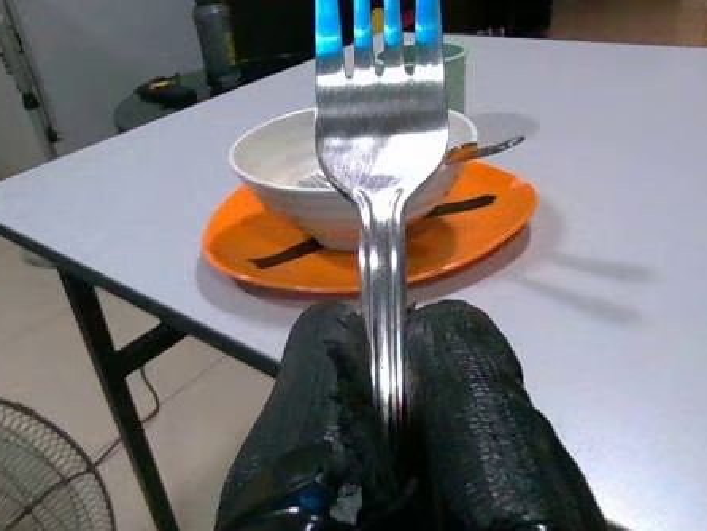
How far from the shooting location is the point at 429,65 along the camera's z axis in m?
0.129

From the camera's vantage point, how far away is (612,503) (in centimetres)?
25.1

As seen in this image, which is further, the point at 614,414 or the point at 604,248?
the point at 604,248

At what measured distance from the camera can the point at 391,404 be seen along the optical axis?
0.085 metres

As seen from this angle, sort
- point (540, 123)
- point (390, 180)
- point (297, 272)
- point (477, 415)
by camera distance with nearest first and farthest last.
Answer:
point (477, 415), point (390, 180), point (297, 272), point (540, 123)

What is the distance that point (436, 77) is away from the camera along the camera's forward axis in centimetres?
12.9

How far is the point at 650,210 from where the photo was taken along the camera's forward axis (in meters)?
0.436

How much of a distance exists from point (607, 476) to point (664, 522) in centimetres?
2.6

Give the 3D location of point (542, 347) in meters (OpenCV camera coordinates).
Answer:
(0.096, 0.042, 0.333)

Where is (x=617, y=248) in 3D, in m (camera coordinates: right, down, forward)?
(0.161, -0.010, 0.401)

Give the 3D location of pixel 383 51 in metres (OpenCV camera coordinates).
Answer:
(0.006, -0.042, 0.129)

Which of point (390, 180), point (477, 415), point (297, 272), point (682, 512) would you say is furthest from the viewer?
point (297, 272)

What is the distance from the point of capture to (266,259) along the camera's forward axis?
0.411 m

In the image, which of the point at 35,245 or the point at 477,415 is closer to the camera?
the point at 477,415

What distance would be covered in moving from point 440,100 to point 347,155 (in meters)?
0.021

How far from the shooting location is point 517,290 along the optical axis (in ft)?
1.230

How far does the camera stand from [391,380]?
87mm

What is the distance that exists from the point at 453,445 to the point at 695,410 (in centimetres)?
26.6

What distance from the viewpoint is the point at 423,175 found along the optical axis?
0.403 feet

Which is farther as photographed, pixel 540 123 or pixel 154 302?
pixel 540 123

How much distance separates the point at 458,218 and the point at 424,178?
1.055ft

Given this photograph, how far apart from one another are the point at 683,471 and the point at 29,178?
24.12 inches

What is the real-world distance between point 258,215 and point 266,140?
0.181ft
